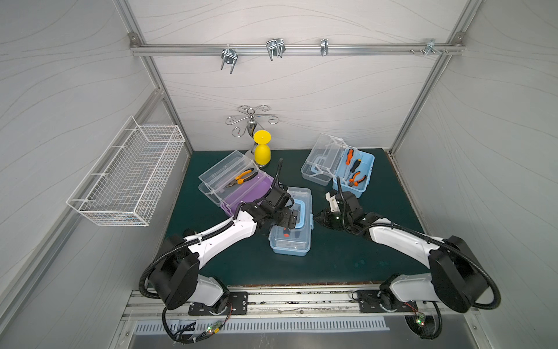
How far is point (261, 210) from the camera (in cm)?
60.8
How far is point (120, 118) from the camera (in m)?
0.732
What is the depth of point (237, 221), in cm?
54.6
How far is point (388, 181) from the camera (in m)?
1.109
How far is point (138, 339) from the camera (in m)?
0.690
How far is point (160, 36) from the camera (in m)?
0.809
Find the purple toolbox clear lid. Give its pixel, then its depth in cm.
(231, 175), 98.8 cm
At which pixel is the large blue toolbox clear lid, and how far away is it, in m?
(283, 240), 0.805 m
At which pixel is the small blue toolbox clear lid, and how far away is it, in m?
(322, 165), 1.039 m
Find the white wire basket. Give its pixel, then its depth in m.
(126, 184), 0.695 m
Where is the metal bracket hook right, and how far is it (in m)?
(431, 44), 0.784 m
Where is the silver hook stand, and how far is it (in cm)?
(248, 123), 96.8 cm
